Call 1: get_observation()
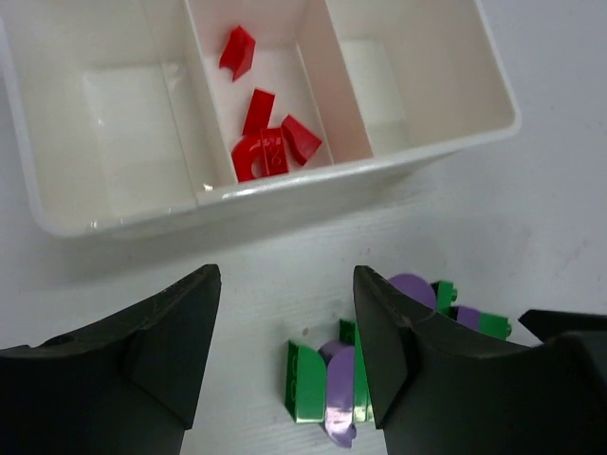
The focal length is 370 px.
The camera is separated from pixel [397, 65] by 12.1 in.
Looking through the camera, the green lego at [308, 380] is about 9.2 in away.
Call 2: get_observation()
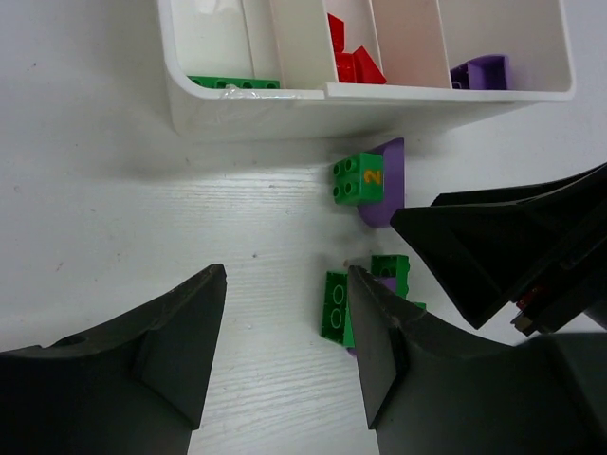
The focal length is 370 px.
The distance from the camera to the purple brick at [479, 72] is 10.6 in.
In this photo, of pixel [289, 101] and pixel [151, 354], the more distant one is pixel [289, 101].
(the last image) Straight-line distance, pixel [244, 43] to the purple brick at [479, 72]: 6.7 in.
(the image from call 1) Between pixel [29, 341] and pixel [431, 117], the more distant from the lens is pixel [431, 117].
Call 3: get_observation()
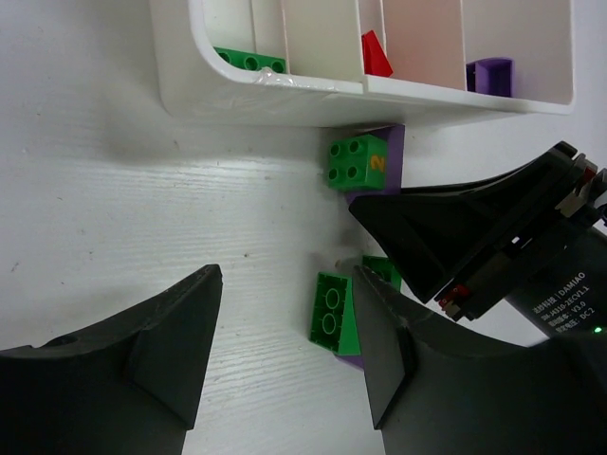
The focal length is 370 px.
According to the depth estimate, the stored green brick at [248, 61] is 7.9 in from the camera.
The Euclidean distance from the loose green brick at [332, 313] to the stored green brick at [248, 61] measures 6.2 in.
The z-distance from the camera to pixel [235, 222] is 8.5 in.
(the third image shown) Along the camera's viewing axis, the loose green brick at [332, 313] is 9.3 in out.
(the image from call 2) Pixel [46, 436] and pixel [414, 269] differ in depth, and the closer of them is pixel [46, 436].
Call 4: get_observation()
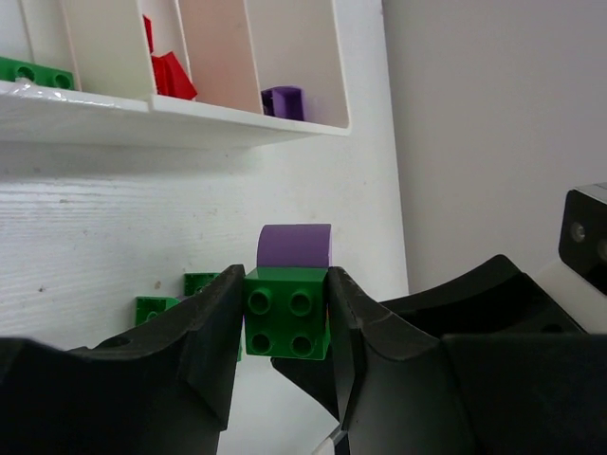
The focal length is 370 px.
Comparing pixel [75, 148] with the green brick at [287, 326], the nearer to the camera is the green brick at [287, 326].
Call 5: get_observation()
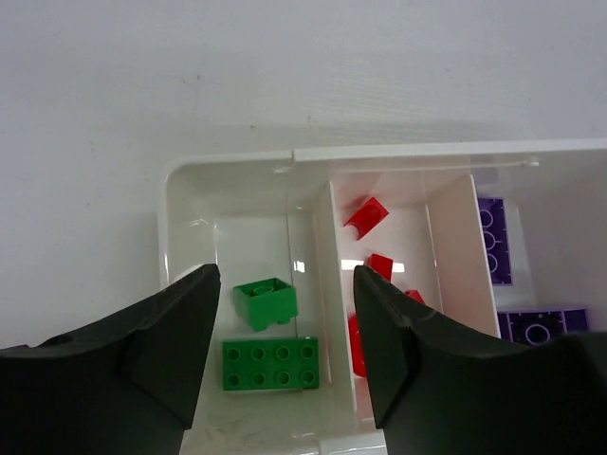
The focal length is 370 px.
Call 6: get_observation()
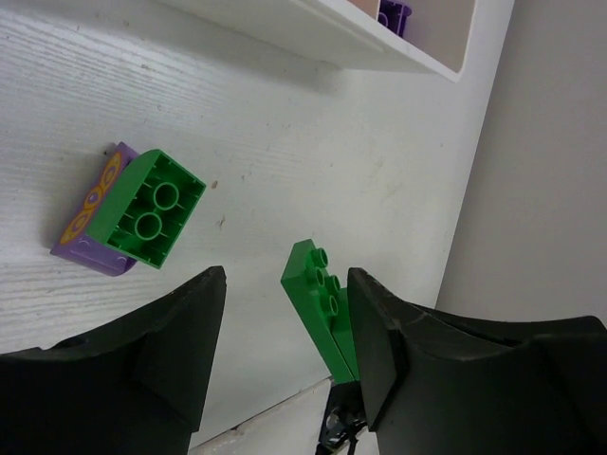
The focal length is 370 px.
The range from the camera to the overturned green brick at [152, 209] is 6.7 in.
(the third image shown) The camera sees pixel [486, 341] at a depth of 2.9 in.
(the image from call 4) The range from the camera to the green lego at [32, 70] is 7.0 in.
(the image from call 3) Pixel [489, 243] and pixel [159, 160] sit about 6.7 in from each other.
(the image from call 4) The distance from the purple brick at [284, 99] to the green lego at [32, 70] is 6.8 in.
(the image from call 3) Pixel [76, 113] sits 6.7 in from the camera.
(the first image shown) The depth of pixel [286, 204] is 10.7 in.
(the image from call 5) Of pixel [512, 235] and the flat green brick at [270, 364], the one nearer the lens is the flat green brick at [270, 364].
